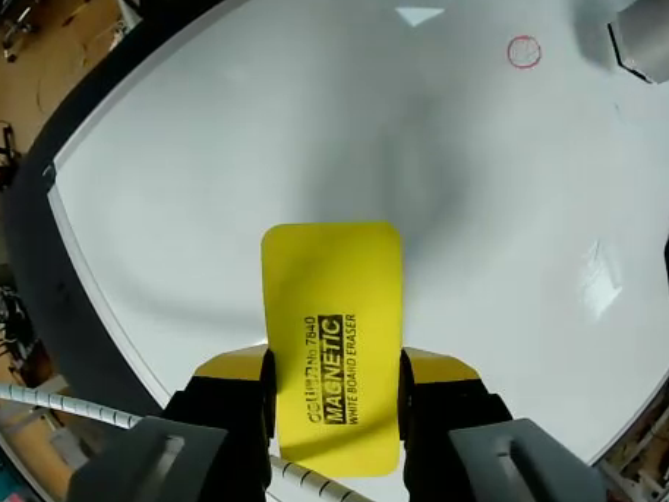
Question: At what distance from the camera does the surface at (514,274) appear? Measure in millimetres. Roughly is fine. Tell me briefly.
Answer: Approximately 178 mm.

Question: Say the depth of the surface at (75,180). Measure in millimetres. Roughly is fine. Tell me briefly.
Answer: About 180 mm from the camera.

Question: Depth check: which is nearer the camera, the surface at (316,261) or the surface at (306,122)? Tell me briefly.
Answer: The surface at (316,261), I think.

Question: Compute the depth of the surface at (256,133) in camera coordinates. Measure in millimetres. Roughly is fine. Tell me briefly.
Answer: 174 mm from the camera.

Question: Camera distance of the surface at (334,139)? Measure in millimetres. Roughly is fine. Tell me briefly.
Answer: Somewhere near 173 mm.

